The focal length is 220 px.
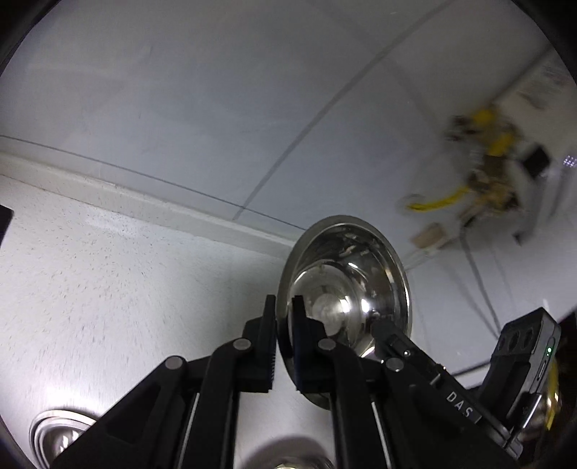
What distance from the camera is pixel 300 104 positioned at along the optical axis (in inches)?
8.31

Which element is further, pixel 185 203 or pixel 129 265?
pixel 185 203

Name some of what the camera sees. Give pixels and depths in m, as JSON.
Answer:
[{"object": "speckled counter", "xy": [108, 288], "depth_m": 0.224}, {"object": "steel bowl", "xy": [346, 288], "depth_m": 0.164}]

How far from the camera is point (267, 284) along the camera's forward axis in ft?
1.294

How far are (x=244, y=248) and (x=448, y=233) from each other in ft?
1.691

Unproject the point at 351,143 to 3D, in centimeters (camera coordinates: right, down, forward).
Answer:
(8.6, -13.0, 26.0)

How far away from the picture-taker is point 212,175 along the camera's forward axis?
0.929ft

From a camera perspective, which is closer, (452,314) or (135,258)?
(135,258)

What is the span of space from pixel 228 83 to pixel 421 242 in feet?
1.807

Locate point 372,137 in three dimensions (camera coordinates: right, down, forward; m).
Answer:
(0.115, -0.138, 0.253)

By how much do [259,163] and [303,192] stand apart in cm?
8.7

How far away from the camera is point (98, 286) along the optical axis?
216 mm

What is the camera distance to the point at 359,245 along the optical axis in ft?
0.504

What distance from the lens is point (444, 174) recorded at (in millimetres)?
306

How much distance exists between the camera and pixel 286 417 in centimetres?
27.3

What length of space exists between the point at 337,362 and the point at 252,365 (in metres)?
0.029

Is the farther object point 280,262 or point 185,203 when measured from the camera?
point 280,262

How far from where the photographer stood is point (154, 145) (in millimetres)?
226
